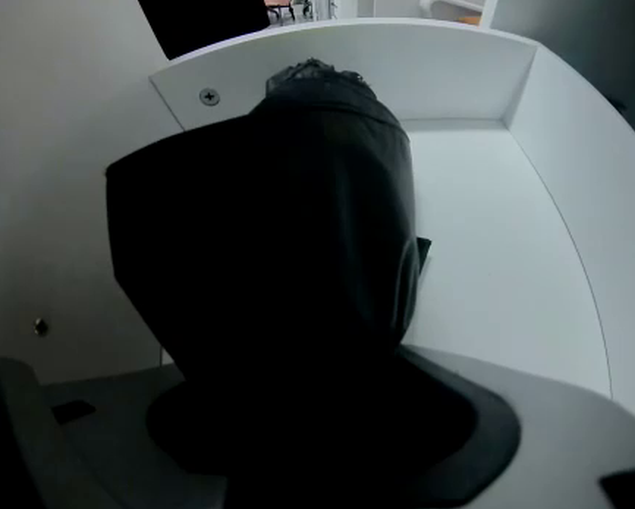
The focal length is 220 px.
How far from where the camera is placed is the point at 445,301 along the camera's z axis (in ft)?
0.364

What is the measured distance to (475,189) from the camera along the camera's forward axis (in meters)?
0.130

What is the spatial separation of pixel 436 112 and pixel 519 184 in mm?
89

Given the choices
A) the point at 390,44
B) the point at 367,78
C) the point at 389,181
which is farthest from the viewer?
the point at 367,78

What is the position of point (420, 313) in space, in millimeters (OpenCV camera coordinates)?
(55, 32, 112)

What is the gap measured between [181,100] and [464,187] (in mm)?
212

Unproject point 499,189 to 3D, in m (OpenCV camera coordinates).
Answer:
(0.130, -0.044, 0.127)

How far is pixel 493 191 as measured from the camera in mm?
128

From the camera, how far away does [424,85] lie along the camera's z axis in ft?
0.425

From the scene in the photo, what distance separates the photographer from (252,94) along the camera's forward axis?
0.132 metres

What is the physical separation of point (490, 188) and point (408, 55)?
0.358 ft

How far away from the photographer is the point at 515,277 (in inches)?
4.17

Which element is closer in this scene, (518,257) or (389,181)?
(389,181)

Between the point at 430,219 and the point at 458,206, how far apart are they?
0.023m

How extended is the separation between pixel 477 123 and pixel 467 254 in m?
0.132

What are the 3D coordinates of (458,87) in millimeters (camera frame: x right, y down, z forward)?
(109, -129, 127)

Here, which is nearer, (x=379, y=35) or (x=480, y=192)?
(x=379, y=35)

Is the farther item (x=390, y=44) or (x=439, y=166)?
(x=439, y=166)

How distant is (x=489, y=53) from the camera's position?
9.7 cm

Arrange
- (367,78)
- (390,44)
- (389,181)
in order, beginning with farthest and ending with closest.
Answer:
1. (367,78)
2. (390,44)
3. (389,181)

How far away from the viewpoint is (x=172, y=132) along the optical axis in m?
0.137

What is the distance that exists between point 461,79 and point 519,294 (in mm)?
158

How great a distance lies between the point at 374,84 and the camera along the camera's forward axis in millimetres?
130
